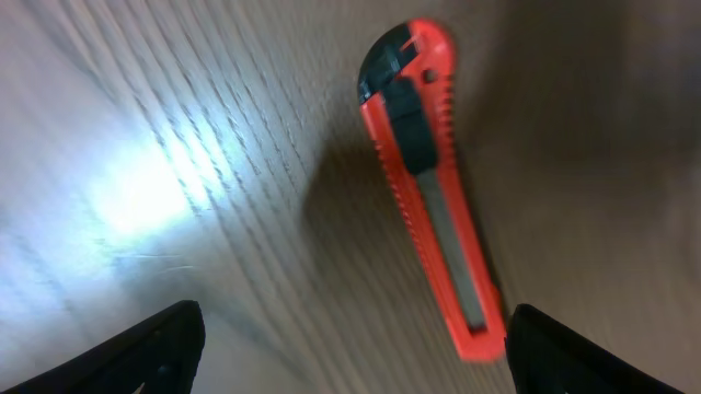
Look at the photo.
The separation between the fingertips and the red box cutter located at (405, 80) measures 84 mm.
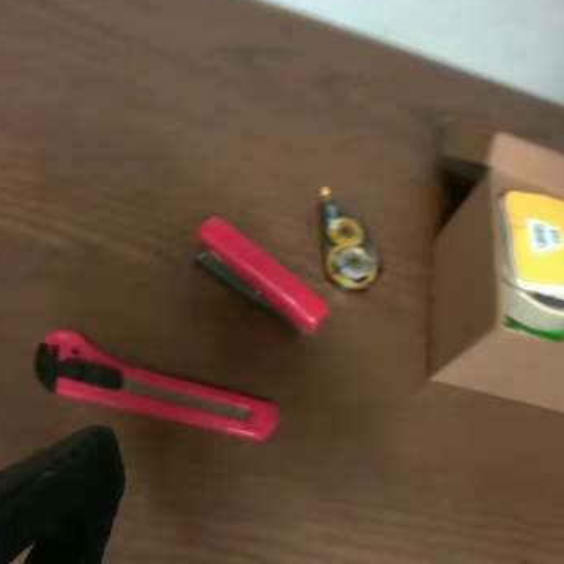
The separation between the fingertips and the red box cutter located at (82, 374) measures 263 mm.
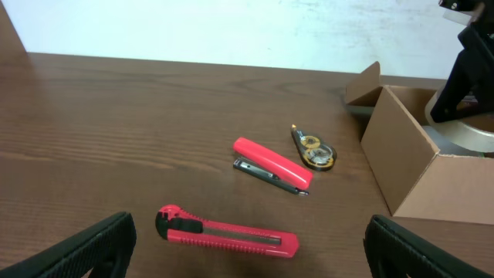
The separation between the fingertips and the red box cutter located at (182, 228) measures 173 mm.
